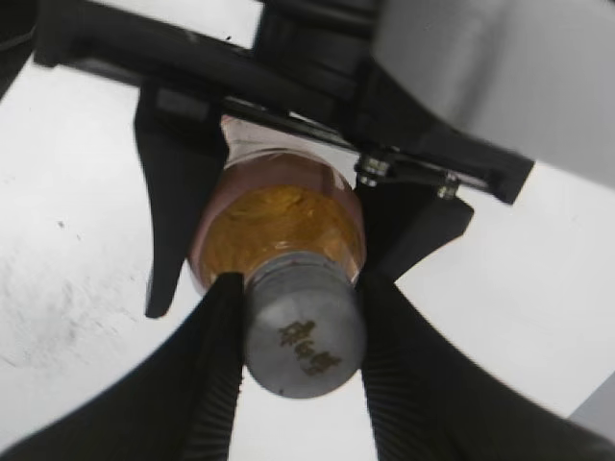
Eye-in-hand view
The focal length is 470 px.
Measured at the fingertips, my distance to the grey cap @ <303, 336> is 0.022 metres.
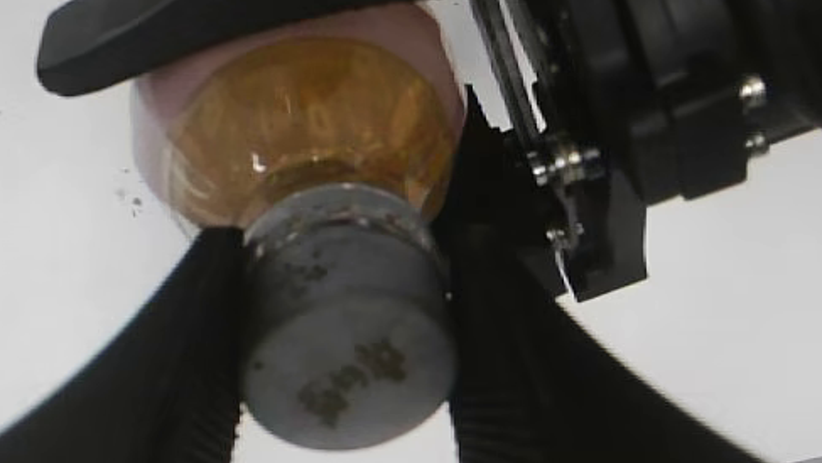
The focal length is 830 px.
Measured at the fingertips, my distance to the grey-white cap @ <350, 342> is 0.022 metres.
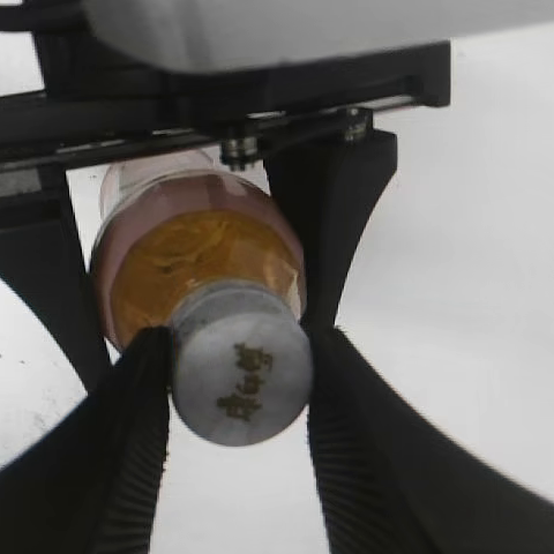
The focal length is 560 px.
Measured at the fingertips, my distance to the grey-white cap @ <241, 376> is 0.017 metres.
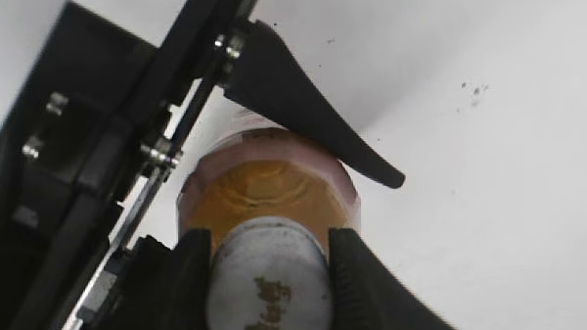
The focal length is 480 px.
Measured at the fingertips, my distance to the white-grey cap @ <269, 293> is 0.020 metres.
